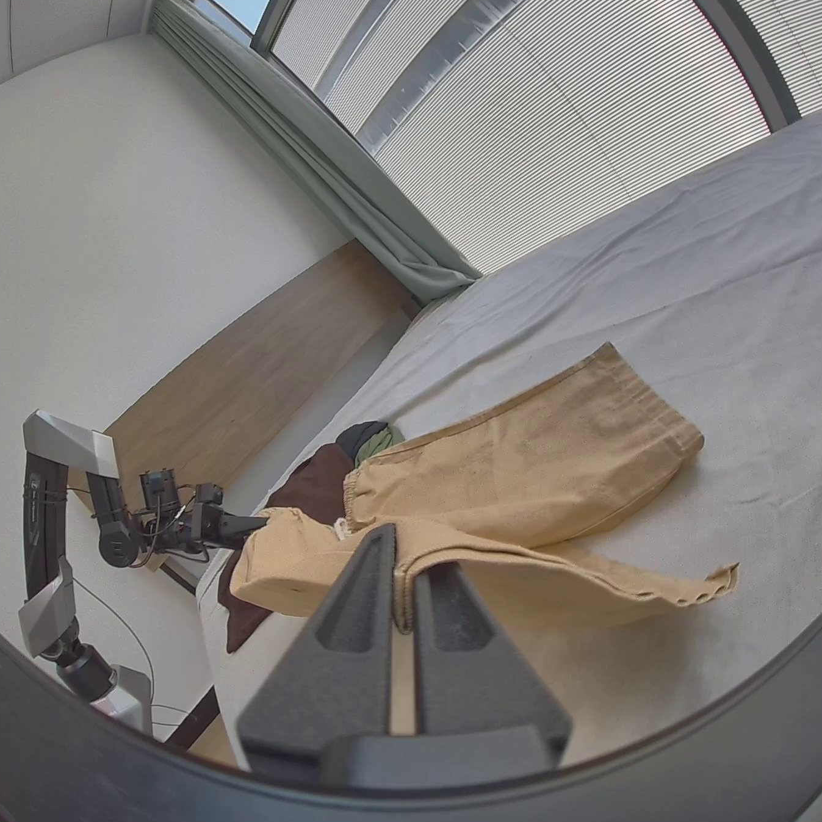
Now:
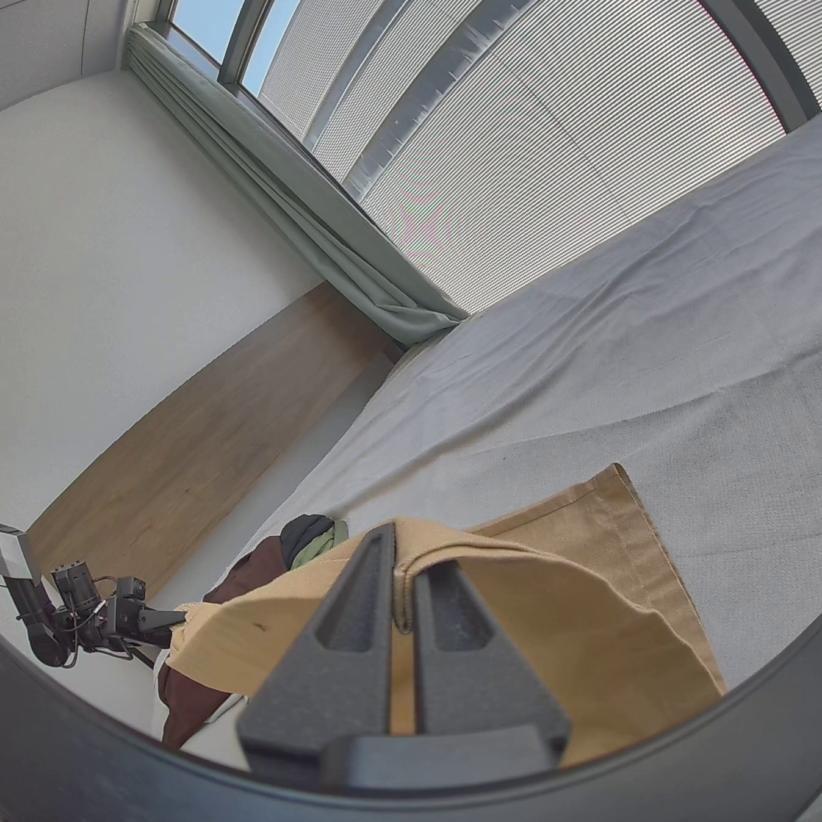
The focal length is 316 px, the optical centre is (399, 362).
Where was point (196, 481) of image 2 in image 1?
[240, 413]
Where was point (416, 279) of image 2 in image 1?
[437, 240]
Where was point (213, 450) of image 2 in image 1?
[256, 385]
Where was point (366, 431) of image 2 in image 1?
[397, 367]
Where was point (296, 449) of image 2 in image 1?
[329, 387]
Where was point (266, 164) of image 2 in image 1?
[301, 129]
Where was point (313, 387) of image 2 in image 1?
[342, 333]
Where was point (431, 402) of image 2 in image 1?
[458, 337]
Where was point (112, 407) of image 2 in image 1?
[159, 346]
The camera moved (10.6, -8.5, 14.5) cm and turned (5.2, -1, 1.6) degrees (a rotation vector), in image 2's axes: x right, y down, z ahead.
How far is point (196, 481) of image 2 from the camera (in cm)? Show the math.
Same point in image 1: (240, 413)
Lens distortion: too large to triangulate
Estimated depth ≈ 79.8 cm
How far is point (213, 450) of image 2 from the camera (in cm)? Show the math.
Same point in image 1: (256, 385)
Lens distortion: too large to triangulate
Estimated depth ≈ 86.2 cm
